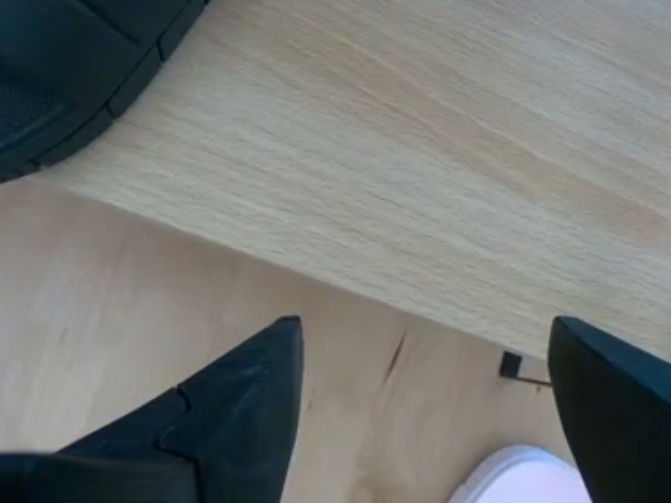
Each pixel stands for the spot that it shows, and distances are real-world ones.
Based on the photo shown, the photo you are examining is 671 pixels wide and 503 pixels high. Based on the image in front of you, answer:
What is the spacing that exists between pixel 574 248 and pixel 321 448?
0.612 ft

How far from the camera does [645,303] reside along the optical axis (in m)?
0.196

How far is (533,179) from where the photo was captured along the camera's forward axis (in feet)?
0.649

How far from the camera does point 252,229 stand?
0.181 metres

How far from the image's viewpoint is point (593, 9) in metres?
0.210

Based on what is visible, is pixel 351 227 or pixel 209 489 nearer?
pixel 209 489

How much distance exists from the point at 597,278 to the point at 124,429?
173 mm

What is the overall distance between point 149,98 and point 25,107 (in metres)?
0.039

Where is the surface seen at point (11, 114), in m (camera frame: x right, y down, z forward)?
(-0.085, -0.036, 0.152)

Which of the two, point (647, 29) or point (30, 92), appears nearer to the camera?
point (30, 92)

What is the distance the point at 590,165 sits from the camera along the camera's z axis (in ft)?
0.662

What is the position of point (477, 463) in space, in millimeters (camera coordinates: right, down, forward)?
(83, 124, 333)

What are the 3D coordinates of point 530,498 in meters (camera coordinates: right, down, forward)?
(0.114, 0.144, 0.329)

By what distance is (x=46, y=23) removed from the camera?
142 mm

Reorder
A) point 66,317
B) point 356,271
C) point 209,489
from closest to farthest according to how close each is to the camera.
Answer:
point 209,489 → point 356,271 → point 66,317

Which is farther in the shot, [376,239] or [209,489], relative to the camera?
[376,239]

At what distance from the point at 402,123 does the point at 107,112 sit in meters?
0.093

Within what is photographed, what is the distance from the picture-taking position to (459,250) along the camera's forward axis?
0.623 feet

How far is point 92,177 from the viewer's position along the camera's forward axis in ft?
0.581

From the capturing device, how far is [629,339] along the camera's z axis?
193mm

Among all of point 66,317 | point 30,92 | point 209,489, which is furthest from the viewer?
point 66,317

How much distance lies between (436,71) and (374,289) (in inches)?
3.13

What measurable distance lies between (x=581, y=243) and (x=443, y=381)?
0.160 metres
